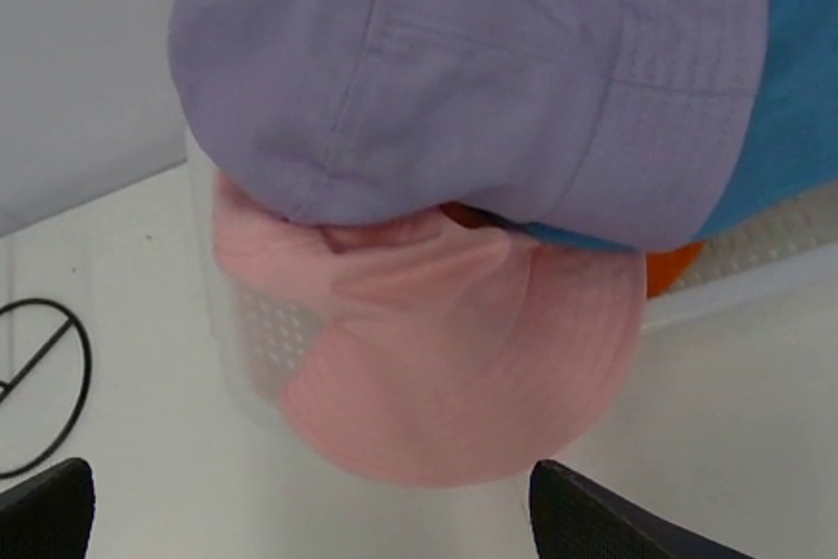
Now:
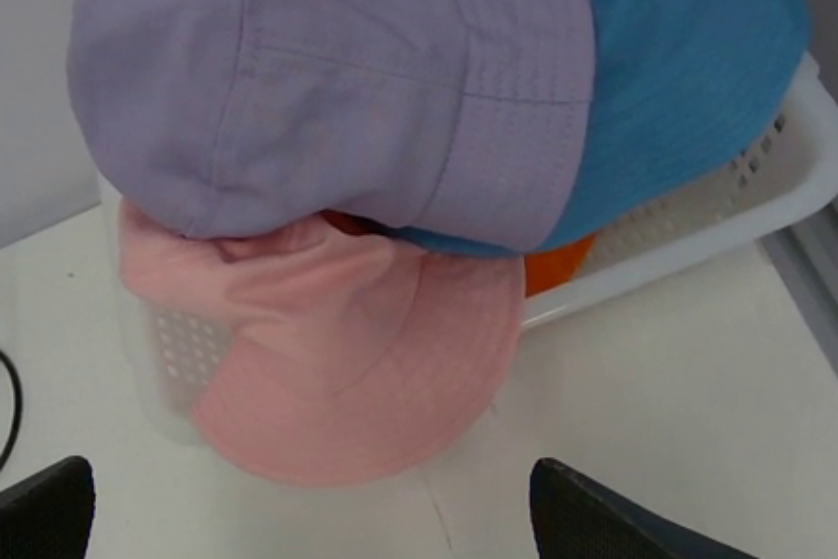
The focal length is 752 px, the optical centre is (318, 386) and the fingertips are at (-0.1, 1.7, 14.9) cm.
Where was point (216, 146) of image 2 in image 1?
[334, 130]
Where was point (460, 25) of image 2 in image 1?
[614, 2]
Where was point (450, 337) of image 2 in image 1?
[564, 339]
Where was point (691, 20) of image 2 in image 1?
out of view
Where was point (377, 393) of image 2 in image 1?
[482, 396]
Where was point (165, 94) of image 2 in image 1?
[282, 70]
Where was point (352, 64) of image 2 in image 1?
[492, 44]
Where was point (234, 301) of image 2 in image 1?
[336, 293]
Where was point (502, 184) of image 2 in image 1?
[644, 181]
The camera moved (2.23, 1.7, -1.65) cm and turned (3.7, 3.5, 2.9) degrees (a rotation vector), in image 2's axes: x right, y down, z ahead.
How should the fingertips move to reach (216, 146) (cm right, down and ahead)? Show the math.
Match in image 1: (334, 130)
Lens distortion: small
With the camera's turn undone = (334, 130) rotated by (-3.7, -3.5, -2.9) degrees = (277, 184)
Shift in x = 277 - 216 = 61 px
Pixels from centre = 277 - 318 = -41 px
Depth = (focal length · move right - pixels from centre · move ahead) / shift = (752 · 2.23 - (-41) · (-1.65)) / 61 = (1676.96 - 67.65) / 61 = 1609.31 / 61 = 26.4 cm
Right of the camera = (x - centre x) · depth / focal length = (216 - 318) · 26.4 / 752 = -3.6 cm
Down from the camera = (y - centre y) · depth / focal length = (146 - 386) · 26.4 / 752 = -8.4 cm
From the fingertips = (right, down, depth) - fingertips = (-3.6, -8.4, 26.4) - (-0.1, 1.7, 14.9) = (-3.5, -10.1, 11.5) cm
If I closed now, would that point be between the fingertips? no
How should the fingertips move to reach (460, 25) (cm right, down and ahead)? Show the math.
Match in image 1: (614, 2)
Lens distortion: small
With the camera's turn undone = (614, 2) rotated by (-3.7, -3.5, -2.9) degrees = (537, 56)
Shift in x = 537 - 460 = 77 px
Pixels from centre = 537 - 318 = 219 px
Depth = (focal length · move right - pixels from centre · move ahead) / shift = (752 · 2.23 - 219 · (-1.65)) / 77 = (1676.96 - (-361.35)) / 77 = 2038.31 / 77 = 26.5 cm
Right of the camera = (x - centre x) · depth / focal length = (460 - 318) · 26.5 / 752 = 5.0 cm
Down from the camera = (y - centre y) · depth / focal length = (25 - 386) · 26.5 / 752 = -12.7 cm
From the fingertips = (right, down, depth) - fingertips = (5.0, -12.7, 26.5) - (-0.1, 1.7, 14.9) = (5.1, -14.4, 11.6) cm
If I closed now, would that point be between the fingertips? no
